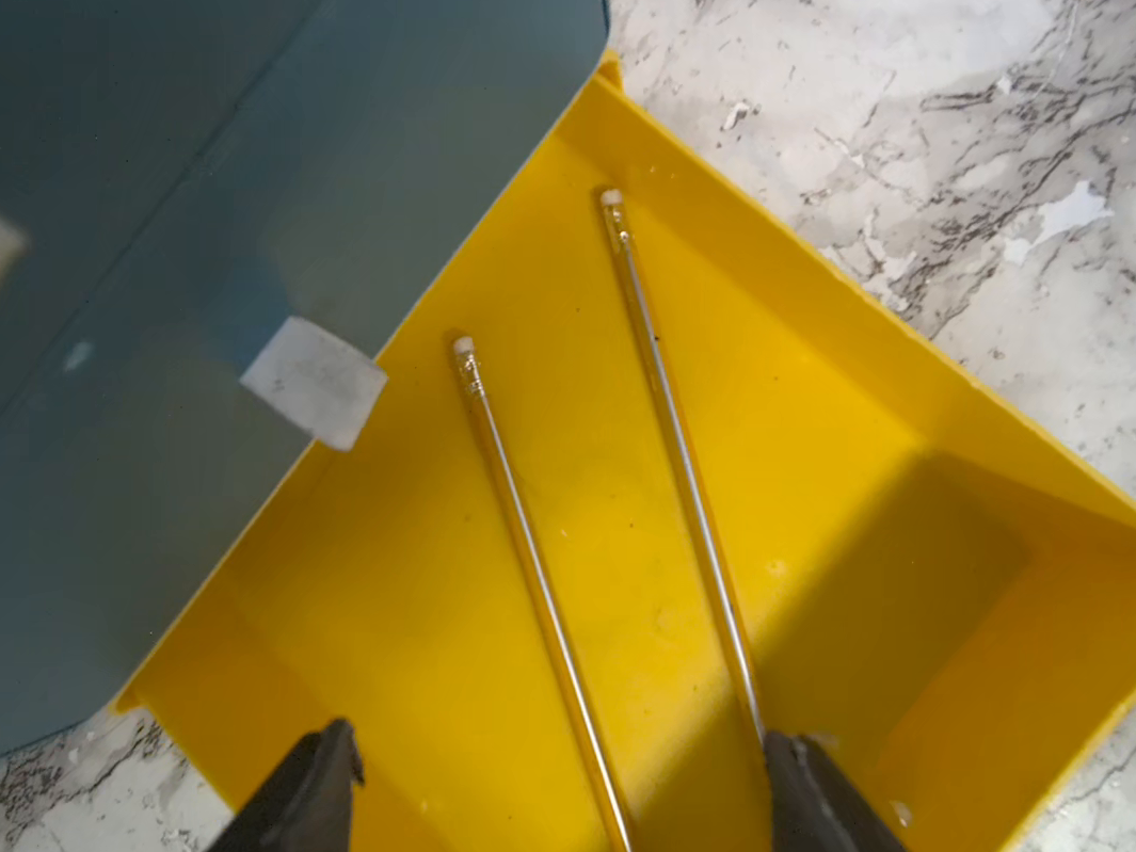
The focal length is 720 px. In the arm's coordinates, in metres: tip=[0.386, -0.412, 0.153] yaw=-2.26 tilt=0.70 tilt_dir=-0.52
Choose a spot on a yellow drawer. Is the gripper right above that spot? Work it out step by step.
Yellow drawer: at (957, 598)
Spot straight below the gripper: (612, 637)
Offset right in the picture ≈ 0.098 m
Offset up in the picture ≈ 0.011 m
Picture right, in the arm's axes = (cos(yaw), sin(yaw)) = (cos(-2.26), sin(-2.26)) = (-0.636, -0.772)
Picture up, in the arm's axes = (-sin(yaw), cos(yaw)) = (0.772, -0.636)
Move = offset right × picture right + offset up × picture up = 0.098 × (-0.636, -0.772) + 0.011 × (0.772, -0.636) = (-0.054, -0.083) m
New position = tip + move = (0.386, -0.412) + (-0.054, -0.083) = (0.332, -0.495) m
Distance to move = √((-0.054)² + (-0.083)²) = 0.099 m
Lined up (within 0.02 m)? 0.099 ≥ 0.02, so no
